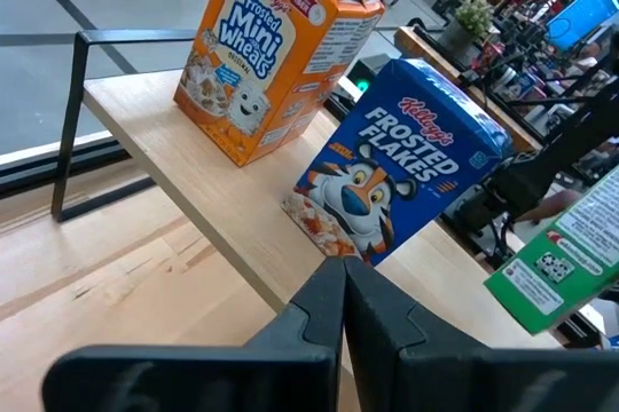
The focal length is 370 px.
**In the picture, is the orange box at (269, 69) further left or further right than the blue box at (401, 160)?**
Left.

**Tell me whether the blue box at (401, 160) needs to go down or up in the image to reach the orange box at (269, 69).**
Up.

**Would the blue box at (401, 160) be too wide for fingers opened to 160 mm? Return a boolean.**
False

